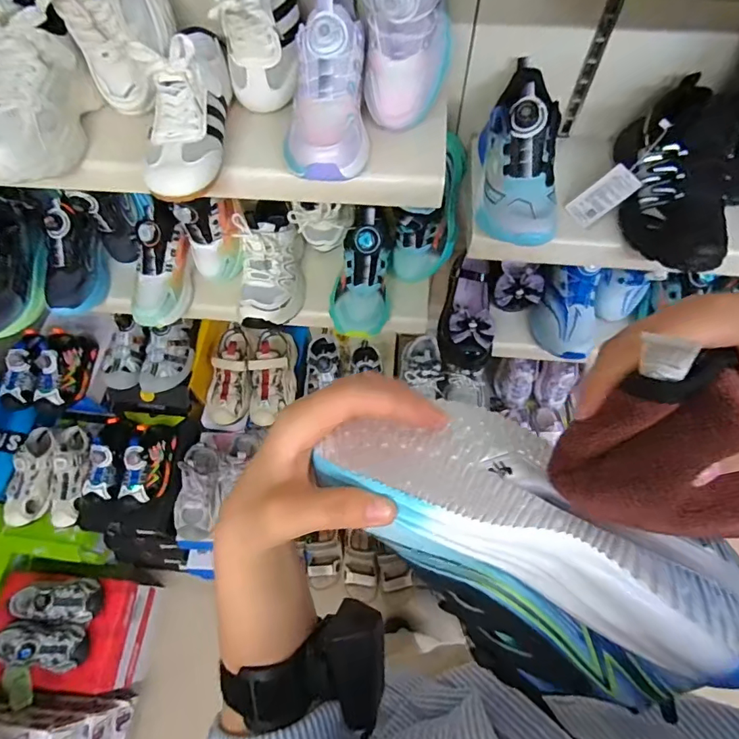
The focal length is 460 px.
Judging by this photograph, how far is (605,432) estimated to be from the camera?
7.94 inches

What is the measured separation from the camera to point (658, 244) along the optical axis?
0.546m

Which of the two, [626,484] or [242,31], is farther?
[242,31]

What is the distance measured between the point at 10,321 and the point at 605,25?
93.5cm

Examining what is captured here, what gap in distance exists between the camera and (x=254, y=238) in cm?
71.2

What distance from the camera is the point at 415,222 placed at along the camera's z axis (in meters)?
0.651

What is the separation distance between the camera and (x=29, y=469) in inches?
39.41

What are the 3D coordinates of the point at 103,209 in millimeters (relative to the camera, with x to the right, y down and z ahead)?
(-419, -252, 732)

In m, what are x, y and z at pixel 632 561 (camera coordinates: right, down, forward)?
(0.116, 0.085, 0.206)

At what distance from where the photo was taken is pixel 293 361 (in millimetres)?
1089

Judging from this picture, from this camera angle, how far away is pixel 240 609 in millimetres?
265

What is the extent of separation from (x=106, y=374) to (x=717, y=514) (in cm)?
106.6

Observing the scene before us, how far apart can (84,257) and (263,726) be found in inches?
29.57

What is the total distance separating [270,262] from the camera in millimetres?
729

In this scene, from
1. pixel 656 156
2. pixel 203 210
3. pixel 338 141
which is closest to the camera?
pixel 338 141

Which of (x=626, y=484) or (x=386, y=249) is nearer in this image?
(x=626, y=484)

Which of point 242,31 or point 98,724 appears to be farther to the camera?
point 98,724

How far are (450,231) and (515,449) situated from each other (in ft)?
1.817

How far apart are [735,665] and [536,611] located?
0.076 metres

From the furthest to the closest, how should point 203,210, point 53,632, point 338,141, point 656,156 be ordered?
point 53,632 → point 203,210 → point 656,156 → point 338,141

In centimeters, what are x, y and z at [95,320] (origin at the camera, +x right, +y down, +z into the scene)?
(-62.0, -11.1, 104.9)

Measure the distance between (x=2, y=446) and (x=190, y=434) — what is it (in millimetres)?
399

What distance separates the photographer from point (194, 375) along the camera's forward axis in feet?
3.411
